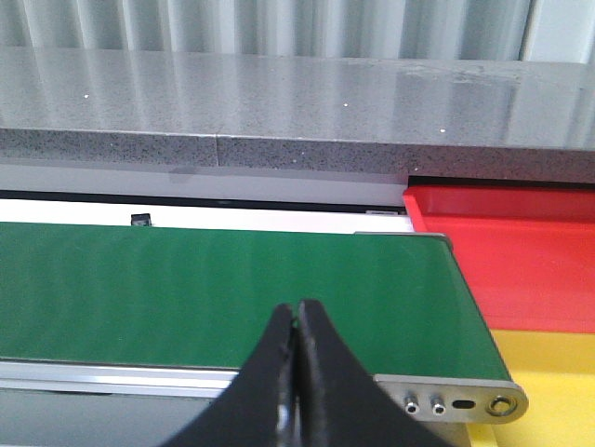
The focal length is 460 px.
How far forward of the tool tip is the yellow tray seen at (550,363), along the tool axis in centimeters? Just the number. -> 17.7
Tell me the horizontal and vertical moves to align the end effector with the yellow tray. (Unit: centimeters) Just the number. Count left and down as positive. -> [-18.0, 14.8]
